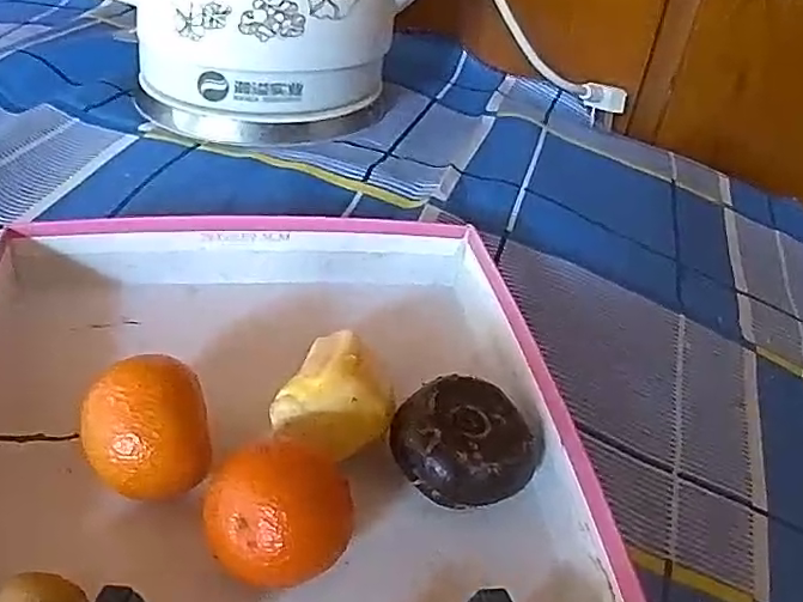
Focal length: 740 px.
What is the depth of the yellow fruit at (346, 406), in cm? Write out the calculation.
Real span ≈ 3.2 cm
Edges: (298, 372), (384, 433)
Span in pixels = √((384 - 298)² + (433 - 372)²) = 105 px
Distance = focal length · real span / span in pixels = 740 · 3.2 / 105 = 22.6 cm
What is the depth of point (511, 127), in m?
0.44
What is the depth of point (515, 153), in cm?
40.7
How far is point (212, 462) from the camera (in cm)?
21.1
